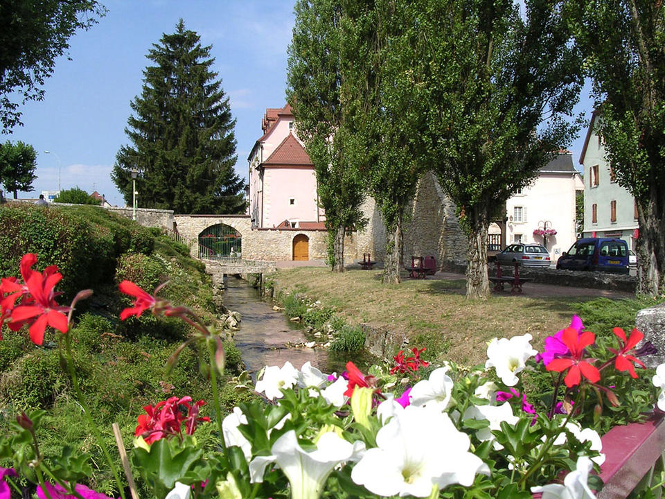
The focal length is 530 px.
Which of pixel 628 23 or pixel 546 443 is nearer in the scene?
pixel 546 443

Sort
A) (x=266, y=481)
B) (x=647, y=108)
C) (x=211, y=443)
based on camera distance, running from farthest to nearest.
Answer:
1. (x=647, y=108)
2. (x=211, y=443)
3. (x=266, y=481)

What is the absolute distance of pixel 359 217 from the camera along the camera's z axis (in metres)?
24.4

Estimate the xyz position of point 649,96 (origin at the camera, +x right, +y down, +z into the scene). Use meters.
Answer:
(5.70, -2.75, 9.62)

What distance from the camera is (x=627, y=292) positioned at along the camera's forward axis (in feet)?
46.5

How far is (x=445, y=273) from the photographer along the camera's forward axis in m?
25.6

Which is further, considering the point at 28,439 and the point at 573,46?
the point at 573,46

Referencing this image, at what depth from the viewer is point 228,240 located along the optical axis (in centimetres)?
4038

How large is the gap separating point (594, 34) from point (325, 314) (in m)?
9.93

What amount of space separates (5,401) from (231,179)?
42.0 meters

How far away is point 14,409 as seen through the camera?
14.6 ft

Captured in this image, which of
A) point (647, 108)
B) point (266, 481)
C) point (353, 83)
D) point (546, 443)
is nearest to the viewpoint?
point (266, 481)

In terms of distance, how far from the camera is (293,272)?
91.4 ft

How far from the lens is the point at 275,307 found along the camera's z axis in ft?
68.6

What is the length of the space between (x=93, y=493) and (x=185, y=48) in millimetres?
49054

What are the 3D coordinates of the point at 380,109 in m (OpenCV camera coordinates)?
(1.86, -5.40, 20.67)

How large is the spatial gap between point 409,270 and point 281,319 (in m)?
6.22

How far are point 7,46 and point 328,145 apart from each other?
1328cm

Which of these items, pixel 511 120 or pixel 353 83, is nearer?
pixel 511 120

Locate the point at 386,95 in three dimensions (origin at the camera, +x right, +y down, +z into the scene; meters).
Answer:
(1.67, -4.77, 16.62)

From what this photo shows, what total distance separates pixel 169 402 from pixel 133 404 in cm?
460

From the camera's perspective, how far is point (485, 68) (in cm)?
1281

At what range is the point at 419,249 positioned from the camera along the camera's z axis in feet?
102
